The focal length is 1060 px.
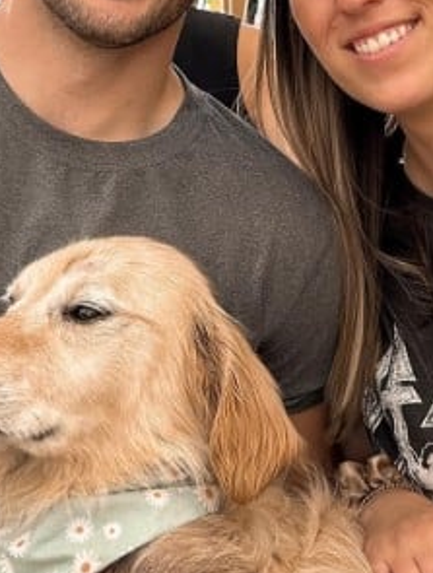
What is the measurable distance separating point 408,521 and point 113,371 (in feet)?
1.71

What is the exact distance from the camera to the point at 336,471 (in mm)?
1937

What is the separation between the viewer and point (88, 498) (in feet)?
5.06

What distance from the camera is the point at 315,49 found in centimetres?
176

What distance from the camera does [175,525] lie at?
1531 mm

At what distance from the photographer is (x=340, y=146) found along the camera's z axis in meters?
1.93

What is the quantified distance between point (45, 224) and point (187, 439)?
377 millimetres

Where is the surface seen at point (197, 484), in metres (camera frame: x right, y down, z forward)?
(-0.03, 0.28, 1.56)

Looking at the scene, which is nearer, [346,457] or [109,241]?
[109,241]

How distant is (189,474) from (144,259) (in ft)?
1.04

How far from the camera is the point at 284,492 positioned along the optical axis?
171 cm

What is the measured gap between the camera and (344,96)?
6.40 ft

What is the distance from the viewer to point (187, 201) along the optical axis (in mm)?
1673

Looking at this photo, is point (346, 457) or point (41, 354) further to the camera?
point (346, 457)

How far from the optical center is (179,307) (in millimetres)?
1592

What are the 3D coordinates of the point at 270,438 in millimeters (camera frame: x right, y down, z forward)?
(78, 215, 1557)

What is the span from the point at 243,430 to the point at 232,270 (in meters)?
0.27

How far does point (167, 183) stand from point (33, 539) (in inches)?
21.9

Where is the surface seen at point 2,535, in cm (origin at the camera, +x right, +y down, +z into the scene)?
(-30, 34, 153)

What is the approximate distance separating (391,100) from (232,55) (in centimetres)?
102
